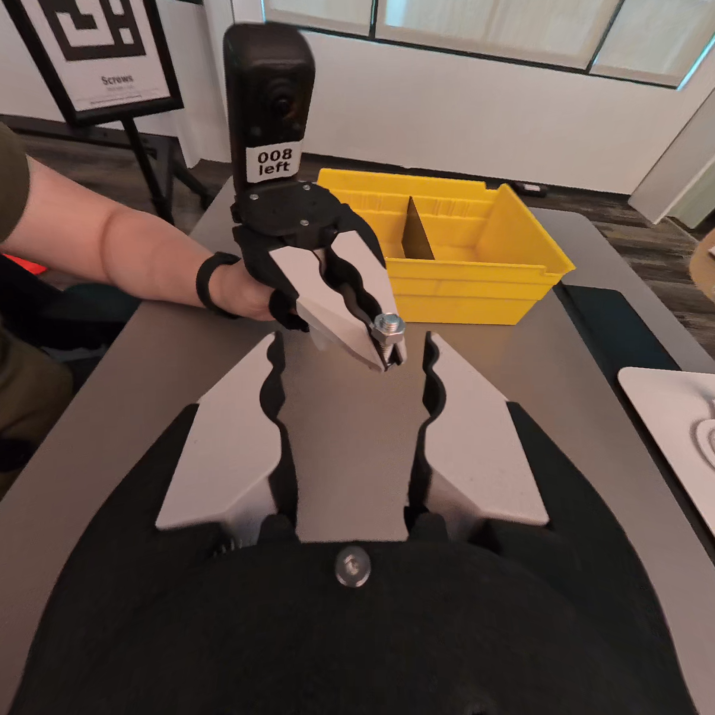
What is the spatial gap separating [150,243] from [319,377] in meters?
0.239

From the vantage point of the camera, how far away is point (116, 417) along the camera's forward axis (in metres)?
0.278

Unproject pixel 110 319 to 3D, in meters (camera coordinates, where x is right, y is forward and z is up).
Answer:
(-0.400, 0.487, 0.061)

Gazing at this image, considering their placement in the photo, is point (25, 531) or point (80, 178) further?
point (80, 178)

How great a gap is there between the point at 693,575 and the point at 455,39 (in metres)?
2.976

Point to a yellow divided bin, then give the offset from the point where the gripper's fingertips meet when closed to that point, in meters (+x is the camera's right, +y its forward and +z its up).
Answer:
(464, 286), offset (0.123, 0.189, 0.066)

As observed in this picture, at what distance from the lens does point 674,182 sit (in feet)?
7.719

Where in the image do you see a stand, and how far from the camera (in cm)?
[97,58], 55.0 cm

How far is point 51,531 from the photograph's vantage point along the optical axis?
221 millimetres

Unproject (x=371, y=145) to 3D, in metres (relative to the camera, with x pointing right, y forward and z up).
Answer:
(0.114, 2.447, 1.730)

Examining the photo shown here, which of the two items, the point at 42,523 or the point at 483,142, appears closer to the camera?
the point at 42,523

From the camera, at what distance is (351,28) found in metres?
2.011

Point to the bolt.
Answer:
(388, 350)

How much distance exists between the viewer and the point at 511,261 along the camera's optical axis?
0.428 m

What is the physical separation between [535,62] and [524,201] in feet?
2.899

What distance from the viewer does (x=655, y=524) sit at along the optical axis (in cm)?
26.8

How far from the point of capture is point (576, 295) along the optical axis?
0.470 meters

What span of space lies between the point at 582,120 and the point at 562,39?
552 millimetres

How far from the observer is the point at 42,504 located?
23.1cm

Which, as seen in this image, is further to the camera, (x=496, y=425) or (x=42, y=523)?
(x=42, y=523)
